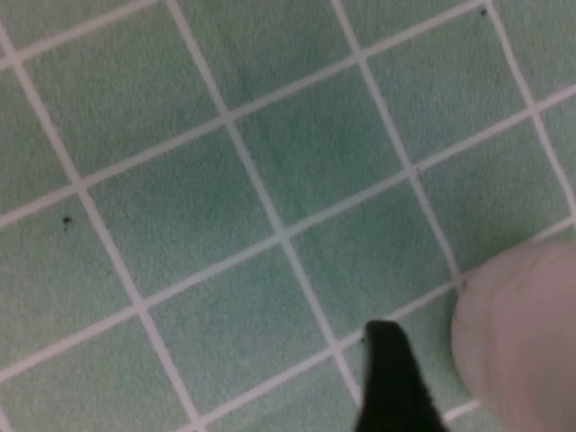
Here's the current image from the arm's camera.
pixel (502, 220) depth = 19.5 cm
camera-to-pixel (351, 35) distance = 18.6 cm
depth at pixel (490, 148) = 19.4 cm
